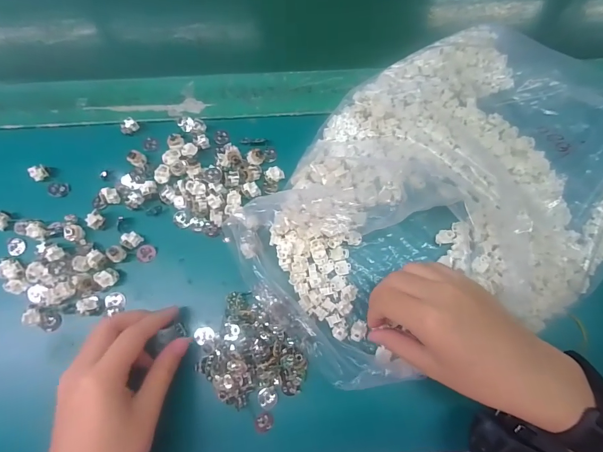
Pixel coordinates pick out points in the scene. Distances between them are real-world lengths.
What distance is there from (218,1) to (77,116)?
0.521 metres

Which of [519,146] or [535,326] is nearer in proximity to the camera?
[535,326]

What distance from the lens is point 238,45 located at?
83.0 cm

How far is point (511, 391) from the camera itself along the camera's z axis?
0.217m

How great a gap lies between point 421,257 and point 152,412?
24.2cm

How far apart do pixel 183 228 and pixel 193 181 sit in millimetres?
44

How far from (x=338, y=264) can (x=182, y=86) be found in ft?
0.788

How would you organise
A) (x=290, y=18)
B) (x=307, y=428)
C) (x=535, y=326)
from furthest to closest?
(x=290, y=18) > (x=307, y=428) > (x=535, y=326)

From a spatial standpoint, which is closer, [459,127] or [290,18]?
[459,127]

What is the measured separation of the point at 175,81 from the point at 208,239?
171mm

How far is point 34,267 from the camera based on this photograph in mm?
331

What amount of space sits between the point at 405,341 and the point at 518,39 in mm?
310

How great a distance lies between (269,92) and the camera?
1.234ft

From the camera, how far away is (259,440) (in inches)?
12.57

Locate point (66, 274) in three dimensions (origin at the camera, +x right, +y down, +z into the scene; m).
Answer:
(-0.195, 0.041, 0.323)

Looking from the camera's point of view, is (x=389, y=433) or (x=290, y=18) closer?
(x=389, y=433)

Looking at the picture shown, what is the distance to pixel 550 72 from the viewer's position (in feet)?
1.081

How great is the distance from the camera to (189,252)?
1.115 ft

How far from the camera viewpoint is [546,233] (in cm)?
29.6

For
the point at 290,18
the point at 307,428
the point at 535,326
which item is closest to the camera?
the point at 535,326

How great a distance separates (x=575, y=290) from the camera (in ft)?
0.952

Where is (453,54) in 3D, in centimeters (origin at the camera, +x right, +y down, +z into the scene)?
(14.7, -16.5, 35.1)

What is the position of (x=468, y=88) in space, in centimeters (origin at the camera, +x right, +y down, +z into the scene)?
(16.2, -13.3, 35.1)
